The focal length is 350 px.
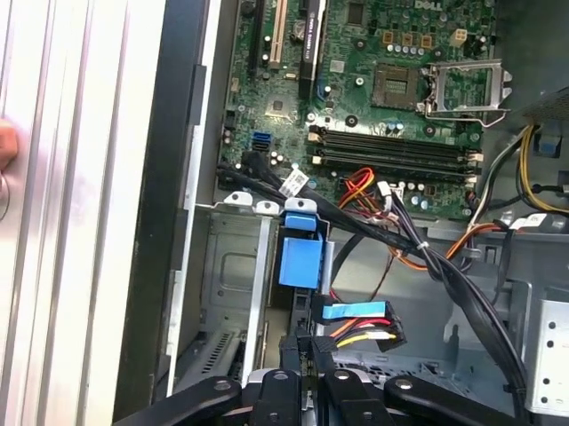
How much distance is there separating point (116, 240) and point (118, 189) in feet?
0.171

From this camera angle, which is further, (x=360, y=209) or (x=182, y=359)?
(x=360, y=209)

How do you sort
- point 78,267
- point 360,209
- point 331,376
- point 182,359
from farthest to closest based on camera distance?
point 78,267 > point 360,209 > point 182,359 > point 331,376

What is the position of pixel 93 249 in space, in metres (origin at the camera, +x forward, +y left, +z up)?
(0.354, 0.190, -0.033)

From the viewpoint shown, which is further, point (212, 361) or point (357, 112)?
point (357, 112)

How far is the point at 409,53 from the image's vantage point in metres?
0.336

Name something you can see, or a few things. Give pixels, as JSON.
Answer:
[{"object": "blue flat wire connector", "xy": [356, 310]}]

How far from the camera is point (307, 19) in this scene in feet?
0.884

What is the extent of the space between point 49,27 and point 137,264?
12.85 inches

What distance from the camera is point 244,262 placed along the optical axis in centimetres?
34.7

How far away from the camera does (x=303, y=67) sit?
0.269 metres

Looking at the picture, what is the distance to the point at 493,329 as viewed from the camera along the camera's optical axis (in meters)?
0.226

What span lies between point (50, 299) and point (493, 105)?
0.462 metres

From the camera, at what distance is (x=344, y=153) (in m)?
0.325

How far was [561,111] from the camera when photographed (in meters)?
0.285

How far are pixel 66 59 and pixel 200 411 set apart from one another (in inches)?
15.42

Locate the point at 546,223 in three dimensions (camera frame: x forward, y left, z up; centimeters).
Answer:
(24.4, -18.5, -0.4)

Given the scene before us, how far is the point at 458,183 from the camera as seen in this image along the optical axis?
33.3 cm
